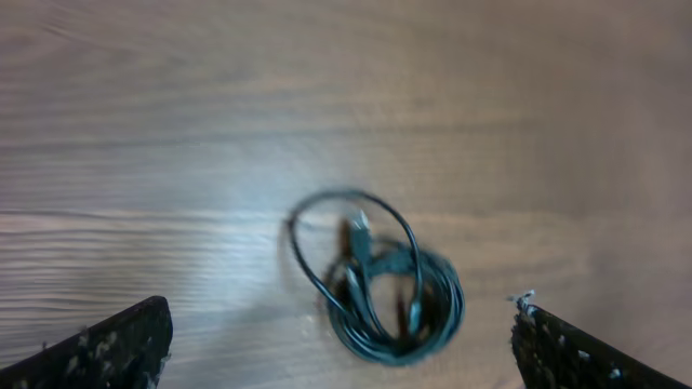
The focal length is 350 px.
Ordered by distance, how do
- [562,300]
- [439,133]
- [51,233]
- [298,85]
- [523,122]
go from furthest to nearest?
[523,122], [562,300], [439,133], [298,85], [51,233]

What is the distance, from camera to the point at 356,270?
0.932 feet

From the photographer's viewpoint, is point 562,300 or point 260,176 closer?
point 260,176

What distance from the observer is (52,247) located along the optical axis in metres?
0.22

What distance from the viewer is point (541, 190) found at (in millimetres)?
415

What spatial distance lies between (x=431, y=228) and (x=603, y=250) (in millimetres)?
267

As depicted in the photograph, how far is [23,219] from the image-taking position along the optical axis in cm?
21.5

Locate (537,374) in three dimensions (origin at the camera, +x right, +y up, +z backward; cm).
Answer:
(4.6, -4.4, -8.5)

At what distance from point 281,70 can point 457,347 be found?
0.976ft

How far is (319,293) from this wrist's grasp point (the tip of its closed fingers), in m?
0.19

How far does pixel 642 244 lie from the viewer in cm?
47.9

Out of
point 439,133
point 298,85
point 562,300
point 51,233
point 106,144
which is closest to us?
point 51,233

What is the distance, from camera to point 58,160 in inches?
8.97

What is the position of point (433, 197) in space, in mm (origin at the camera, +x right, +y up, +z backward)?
(85, -2, -347)

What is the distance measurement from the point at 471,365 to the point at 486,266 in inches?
3.77

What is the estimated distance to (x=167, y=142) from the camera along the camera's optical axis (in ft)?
0.84

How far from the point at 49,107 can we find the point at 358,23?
26.8 cm

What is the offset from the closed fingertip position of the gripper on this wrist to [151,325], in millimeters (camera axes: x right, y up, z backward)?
(-47, 1, 9)

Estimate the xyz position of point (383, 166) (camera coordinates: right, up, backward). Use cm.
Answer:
(3.4, 2.6, -33.0)

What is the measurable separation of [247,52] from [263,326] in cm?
22.3

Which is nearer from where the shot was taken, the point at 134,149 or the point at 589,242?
the point at 134,149

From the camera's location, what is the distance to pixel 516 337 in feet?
0.31

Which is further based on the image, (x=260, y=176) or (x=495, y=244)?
(x=495, y=244)

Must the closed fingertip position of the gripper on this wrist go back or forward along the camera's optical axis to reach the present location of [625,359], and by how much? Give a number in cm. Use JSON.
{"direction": "back", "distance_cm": 3.1}

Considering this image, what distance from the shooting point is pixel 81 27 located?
9.80 inches

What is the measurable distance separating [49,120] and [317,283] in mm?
215

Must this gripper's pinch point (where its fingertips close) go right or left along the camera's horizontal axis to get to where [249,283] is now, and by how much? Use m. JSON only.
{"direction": "left", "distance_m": 0.072}
